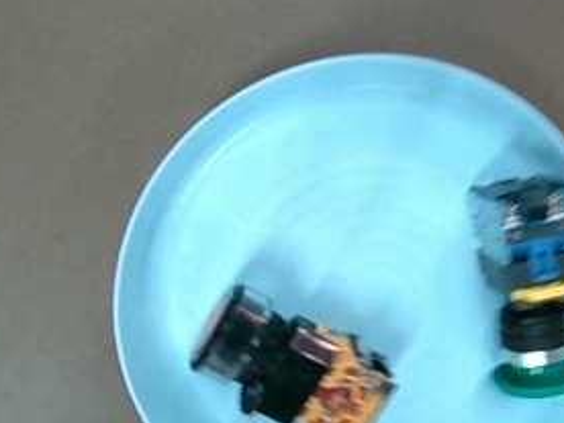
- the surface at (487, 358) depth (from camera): 30.4 centimetres
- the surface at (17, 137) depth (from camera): 29.6 centimetres
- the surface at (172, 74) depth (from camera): 29.3 centimetres
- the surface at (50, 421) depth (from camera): 31.1 centimetres
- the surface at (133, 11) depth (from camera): 29.0 centimetres
